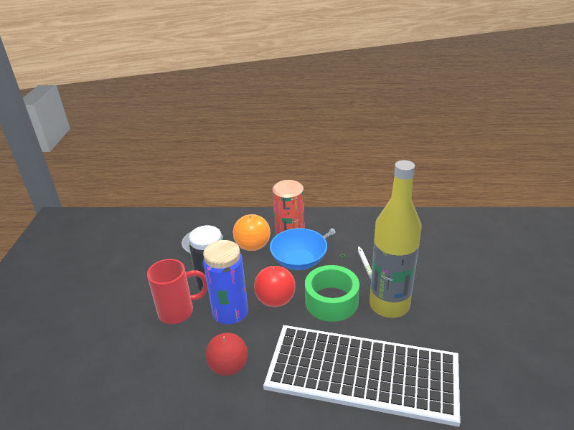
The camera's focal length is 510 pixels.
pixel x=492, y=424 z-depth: 0.761 m
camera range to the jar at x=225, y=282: 0.872 m
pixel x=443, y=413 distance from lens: 0.764 m
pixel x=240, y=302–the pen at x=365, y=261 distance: 0.286 m
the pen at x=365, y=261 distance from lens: 1.050 m
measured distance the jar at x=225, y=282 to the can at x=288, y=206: 0.264 m
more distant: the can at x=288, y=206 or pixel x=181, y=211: pixel x=181, y=211
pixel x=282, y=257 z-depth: 1.076 m
